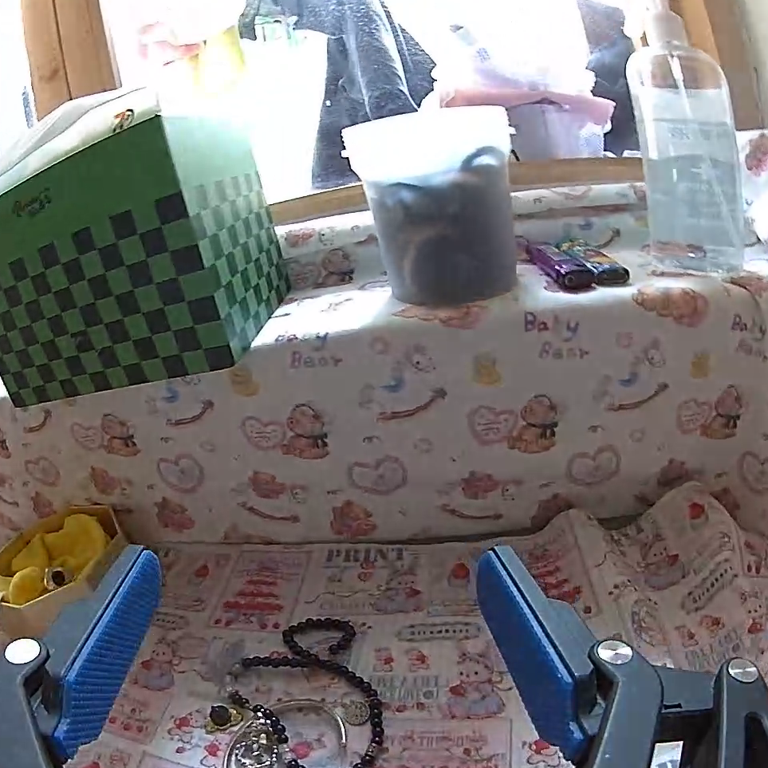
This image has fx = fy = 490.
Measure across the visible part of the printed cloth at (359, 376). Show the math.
Real size ≈ 22.6 cm
Edge pixels: (356, 215), (363, 540)
Apparent size = √((363 - 356)² + (540 - 215)²) = 325 px
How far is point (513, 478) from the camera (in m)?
0.274
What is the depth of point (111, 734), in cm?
20.6
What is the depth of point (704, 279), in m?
0.205
